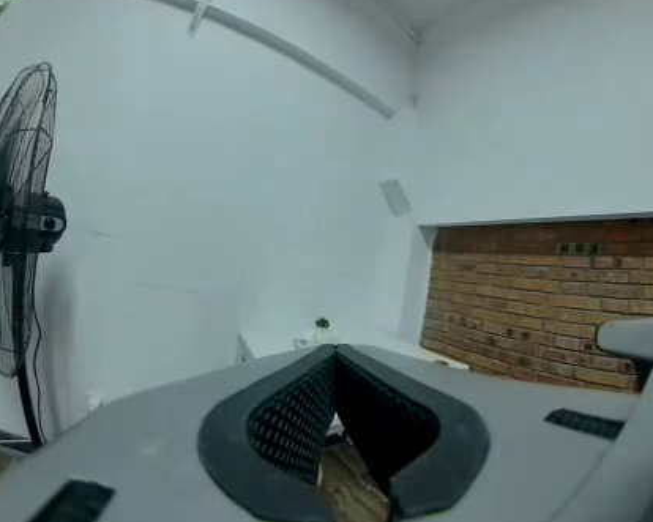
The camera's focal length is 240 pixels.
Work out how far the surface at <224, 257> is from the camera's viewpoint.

887 mm.

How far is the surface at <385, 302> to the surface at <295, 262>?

586 mm.

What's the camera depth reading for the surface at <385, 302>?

1326 mm.

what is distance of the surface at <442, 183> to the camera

1172 mm.

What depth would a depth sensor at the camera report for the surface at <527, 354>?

841 mm.

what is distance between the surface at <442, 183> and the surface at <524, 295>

698 mm.

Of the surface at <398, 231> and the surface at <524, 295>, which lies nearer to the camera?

The surface at <524, 295>.

